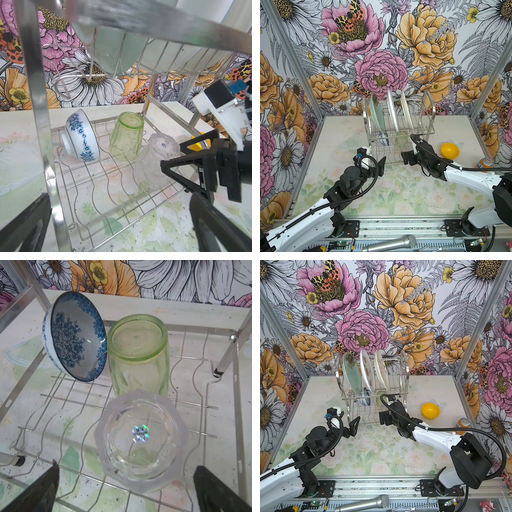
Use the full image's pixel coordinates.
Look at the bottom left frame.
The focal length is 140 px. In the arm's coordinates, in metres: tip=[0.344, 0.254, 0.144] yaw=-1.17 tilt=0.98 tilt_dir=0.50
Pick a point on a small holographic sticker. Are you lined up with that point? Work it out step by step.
Small holographic sticker: pixel (140, 433)
Spot straight below the gripper: (125, 474)
Error right in the picture ~ 0.012 m
Error up in the picture ~ 0.024 m
Picture right, in the arm's axes = (cos(yaw), sin(yaw)) = (cos(-1.17), sin(-1.17)) = (0.390, -0.921)
Picture up, in the arm's axes = (-sin(yaw), cos(yaw)) = (0.921, 0.390)
Move = error right * picture right + error up * picture up = 0.012 * (0.390, -0.921) + 0.024 * (0.921, 0.390) = (0.027, -0.002) m
New position = tip + move = (0.344, 0.254) + (0.027, -0.002) = (0.371, 0.252) m
Length of the move = sqrt(0.027**2 + (-0.002)**2) = 0.027 m
Lined up (within 0.02 m)? 0.027 >= 0.02, so no
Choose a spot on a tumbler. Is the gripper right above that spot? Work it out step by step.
Tumbler: pixel (139, 353)
Spot straight below the gripper: (125, 474)
Error right in the picture ~ 0.015 m
Error up in the picture ~ 0.092 m
Picture right, in the arm's axes = (cos(yaw), sin(yaw)) = (cos(-1.17), sin(-1.17)) = (0.390, -0.921)
Picture up, in the arm's axes = (-sin(yaw), cos(yaw)) = (0.921, 0.390)
Move = error right * picture right + error up * picture up = 0.015 * (0.390, -0.921) + 0.092 * (0.921, 0.390) = (0.091, 0.022) m
New position = tip + move = (0.344, 0.254) + (0.091, 0.022) = (0.435, 0.276) m
Length of the move = sqrt(0.091**2 + 0.022**2) = 0.094 m
Lined up (within 0.02 m)? 0.094 >= 0.02, so no
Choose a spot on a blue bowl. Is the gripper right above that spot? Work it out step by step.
Blue bowl: pixel (73, 336)
Spot straight below the gripper: (125, 474)
Error right in the picture ~ -0.098 m
Error up in the picture ~ 0.201 m
Picture right, in the arm's axes = (cos(yaw), sin(yaw)) = (cos(-1.17), sin(-1.17)) = (0.390, -0.921)
Picture up, in the arm's axes = (-sin(yaw), cos(yaw)) = (0.921, 0.390)
Move = error right * picture right + error up * picture up = -0.098 * (0.390, -0.921) + 0.201 * (0.921, 0.390) = (0.147, 0.169) m
New position = tip + move = (0.344, 0.254) + (0.147, 0.169) = (0.491, 0.423) m
Length of the move = sqrt(0.147**2 + 0.169**2) = 0.224 m
Lined up (within 0.02 m)? 0.224 >= 0.02, so no
